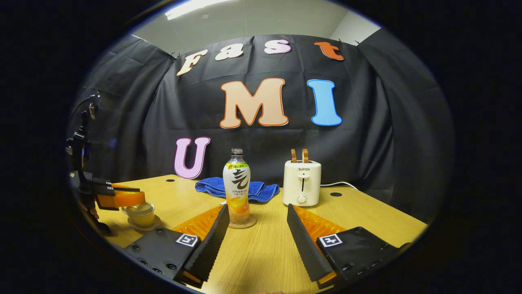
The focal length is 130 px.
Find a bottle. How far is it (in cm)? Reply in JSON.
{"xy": [237, 183], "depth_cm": 25.8}
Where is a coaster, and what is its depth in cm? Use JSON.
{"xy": [244, 223], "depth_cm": 27.5}
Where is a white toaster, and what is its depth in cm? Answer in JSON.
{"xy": [301, 183], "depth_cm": 35.9}
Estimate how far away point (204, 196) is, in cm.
45.1
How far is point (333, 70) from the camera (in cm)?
52.1
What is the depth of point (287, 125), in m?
0.598
